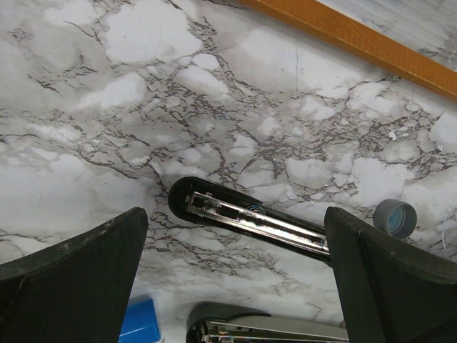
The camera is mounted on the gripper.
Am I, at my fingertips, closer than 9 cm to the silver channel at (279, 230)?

Yes

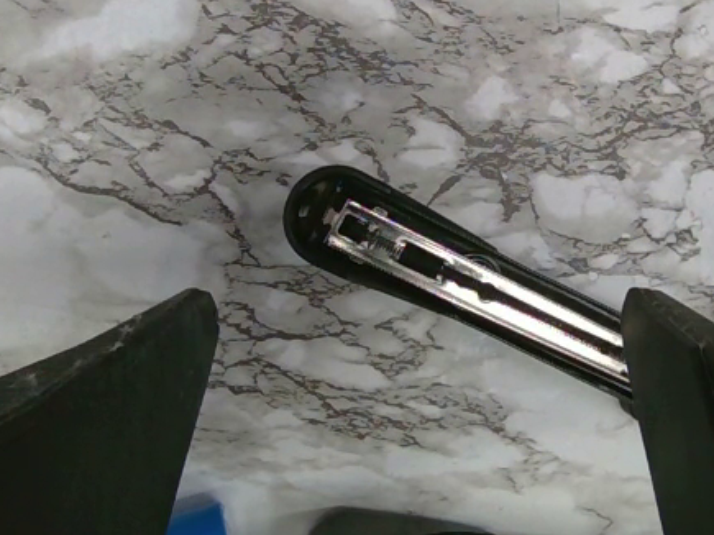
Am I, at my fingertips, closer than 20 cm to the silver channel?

Yes

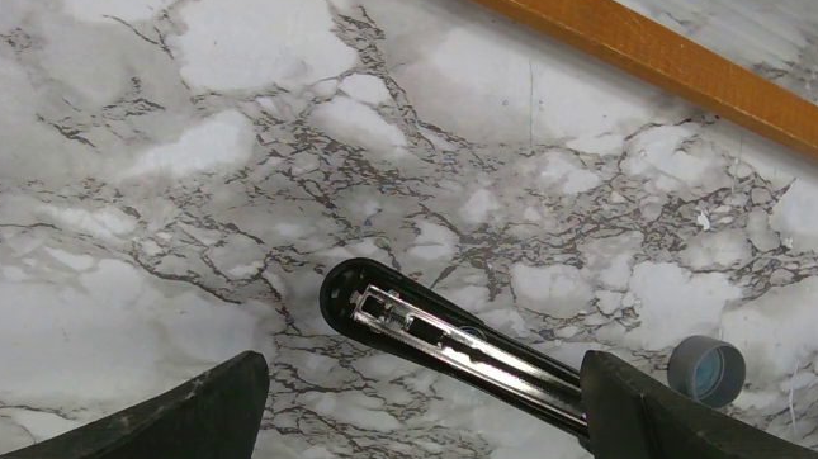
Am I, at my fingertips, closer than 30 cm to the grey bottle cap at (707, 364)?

Yes

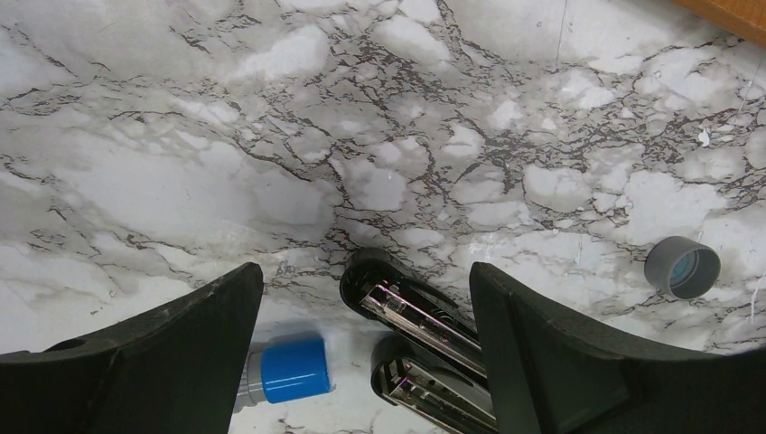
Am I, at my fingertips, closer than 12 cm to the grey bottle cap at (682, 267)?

No

